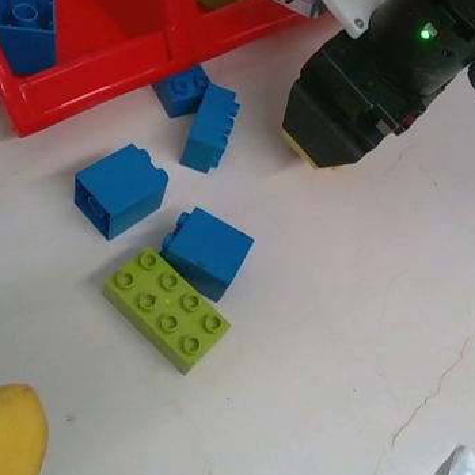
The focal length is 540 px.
> Check this for me: is one of the blue bricks narrower than 0.03 meters?
No.
> In the image, should the blue bricks move up or down to reach the loose lime-green brick seen at 167,310?
Down.
> Holding the camera still, in which sideways direction must the blue bricks be moved to be centred in the image?
Right.
